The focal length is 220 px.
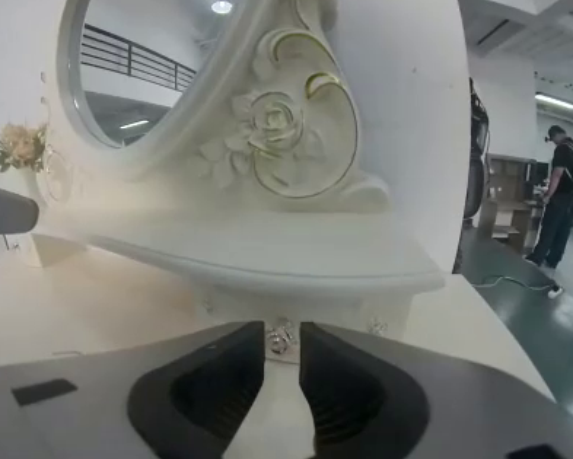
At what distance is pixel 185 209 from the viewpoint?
0.28 metres

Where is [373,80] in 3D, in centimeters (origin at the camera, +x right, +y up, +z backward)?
(10.1, 17.0, -21.1)

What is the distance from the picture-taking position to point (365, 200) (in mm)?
225

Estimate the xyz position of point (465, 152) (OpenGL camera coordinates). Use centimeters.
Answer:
(22.2, 9.2, -21.7)

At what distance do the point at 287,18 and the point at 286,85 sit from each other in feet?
0.25

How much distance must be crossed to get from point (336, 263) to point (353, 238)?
46 mm

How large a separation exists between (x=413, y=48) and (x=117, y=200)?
0.49 metres

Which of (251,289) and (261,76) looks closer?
(251,289)

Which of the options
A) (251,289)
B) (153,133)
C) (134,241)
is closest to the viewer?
(251,289)

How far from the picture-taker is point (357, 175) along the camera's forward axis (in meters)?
0.22

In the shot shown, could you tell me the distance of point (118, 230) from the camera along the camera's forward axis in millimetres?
198

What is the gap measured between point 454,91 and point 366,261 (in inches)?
9.79

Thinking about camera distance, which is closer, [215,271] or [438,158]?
[215,271]

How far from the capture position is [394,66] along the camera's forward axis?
0.657 ft

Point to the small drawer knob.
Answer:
(279, 343)

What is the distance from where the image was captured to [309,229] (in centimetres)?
19.2

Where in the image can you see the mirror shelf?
[257, 258]

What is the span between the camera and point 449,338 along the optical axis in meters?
0.16

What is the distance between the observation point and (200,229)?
200 mm
